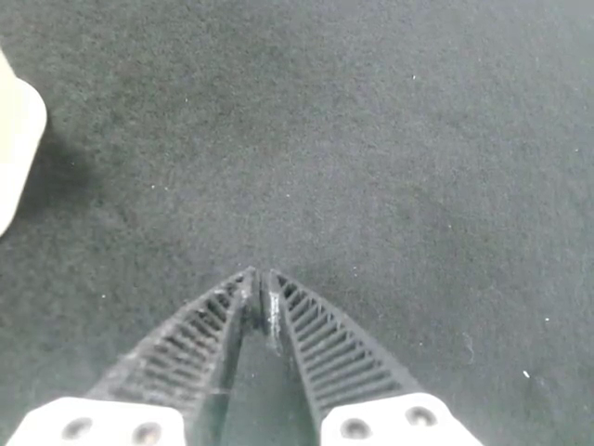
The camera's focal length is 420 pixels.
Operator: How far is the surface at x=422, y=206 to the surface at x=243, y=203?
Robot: Somewhere around 0.093 m.
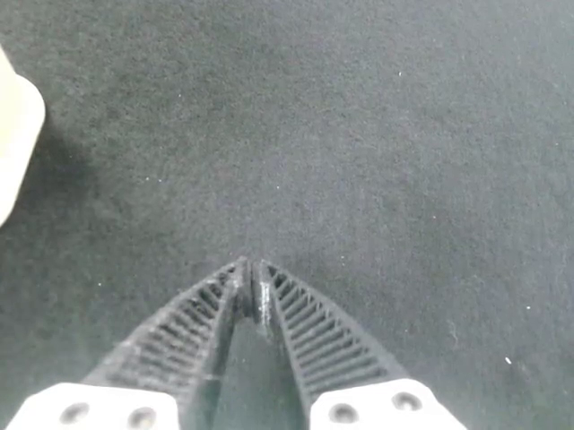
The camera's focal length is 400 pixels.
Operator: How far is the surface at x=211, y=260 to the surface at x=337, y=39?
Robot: Somewhere around 0.151 m.
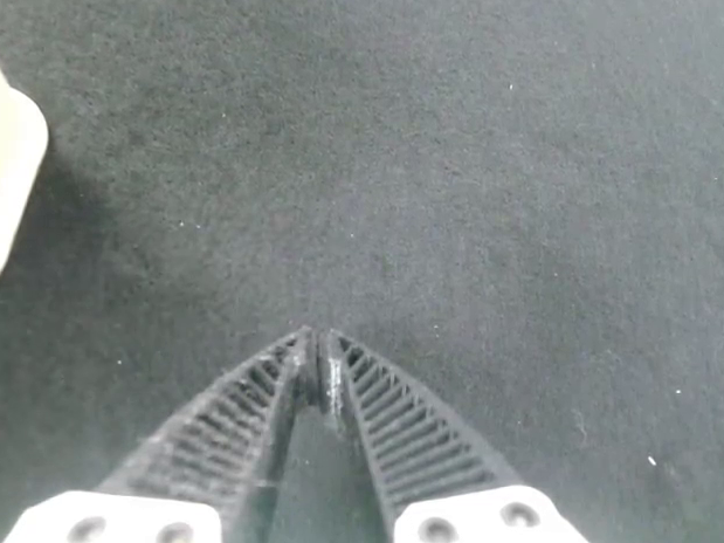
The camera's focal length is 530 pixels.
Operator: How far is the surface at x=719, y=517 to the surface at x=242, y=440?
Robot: Somewhere around 0.204 m.
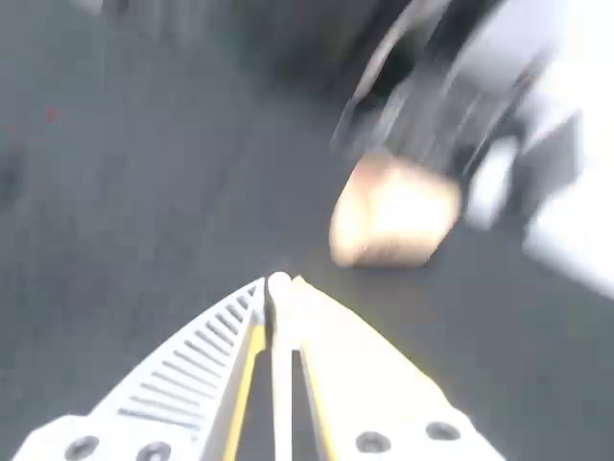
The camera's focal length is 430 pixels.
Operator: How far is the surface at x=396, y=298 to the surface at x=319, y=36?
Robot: Somewhere around 0.354 m.
